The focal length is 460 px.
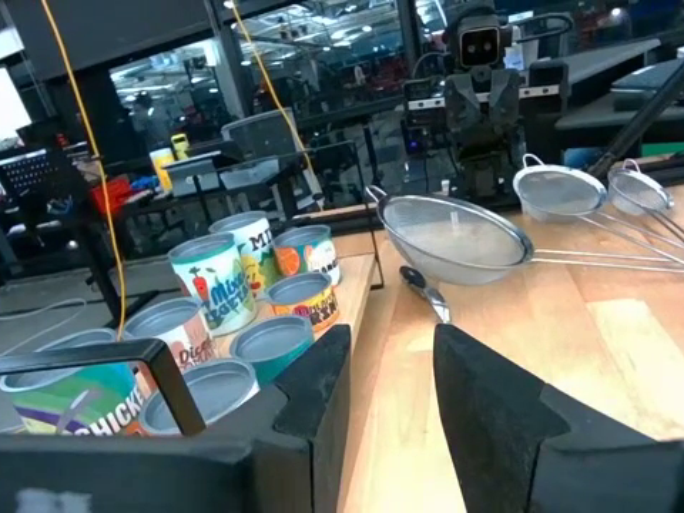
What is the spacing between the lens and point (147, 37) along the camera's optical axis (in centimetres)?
302.5

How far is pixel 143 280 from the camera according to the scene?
3445 mm

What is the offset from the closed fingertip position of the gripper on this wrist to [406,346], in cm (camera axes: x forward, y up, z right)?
(32.6, -6.5, 5.0)

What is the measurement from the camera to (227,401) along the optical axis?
24.9 cm

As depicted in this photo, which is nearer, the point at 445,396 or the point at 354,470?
the point at 445,396

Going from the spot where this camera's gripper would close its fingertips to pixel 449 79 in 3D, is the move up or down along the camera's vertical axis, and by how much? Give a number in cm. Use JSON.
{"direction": "up", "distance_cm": 22.5}

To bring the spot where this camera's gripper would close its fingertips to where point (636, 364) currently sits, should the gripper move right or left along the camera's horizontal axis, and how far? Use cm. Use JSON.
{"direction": "right", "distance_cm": 21.0}

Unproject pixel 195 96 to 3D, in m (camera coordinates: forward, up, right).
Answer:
(3.180, 1.101, -1.003)

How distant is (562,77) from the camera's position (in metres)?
0.517

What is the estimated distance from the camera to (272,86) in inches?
126.88

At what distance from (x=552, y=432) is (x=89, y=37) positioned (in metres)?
3.692

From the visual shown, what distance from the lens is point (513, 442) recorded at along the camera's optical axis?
0.065m

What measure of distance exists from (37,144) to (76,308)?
1.490 meters

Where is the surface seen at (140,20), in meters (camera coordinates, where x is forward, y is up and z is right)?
(2.995, 1.529, -1.307)

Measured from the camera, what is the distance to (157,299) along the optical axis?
299.4cm

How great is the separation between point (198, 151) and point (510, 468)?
2.403 meters

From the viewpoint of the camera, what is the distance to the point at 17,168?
2162 mm

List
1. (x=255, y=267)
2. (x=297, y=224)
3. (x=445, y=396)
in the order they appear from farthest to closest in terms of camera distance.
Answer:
1. (x=297, y=224)
2. (x=255, y=267)
3. (x=445, y=396)

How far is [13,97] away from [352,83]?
2307 millimetres

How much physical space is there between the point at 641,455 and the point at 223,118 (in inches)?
135.95

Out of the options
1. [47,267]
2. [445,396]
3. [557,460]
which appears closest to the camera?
[557,460]

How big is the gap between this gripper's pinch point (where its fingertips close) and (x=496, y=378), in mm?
36

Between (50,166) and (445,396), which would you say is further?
(50,166)

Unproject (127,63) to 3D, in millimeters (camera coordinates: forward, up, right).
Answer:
(3107, 1297, -1441)

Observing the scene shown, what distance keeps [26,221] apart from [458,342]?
2.730 m

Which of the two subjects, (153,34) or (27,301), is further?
(27,301)

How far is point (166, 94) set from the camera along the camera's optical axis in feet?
10.402
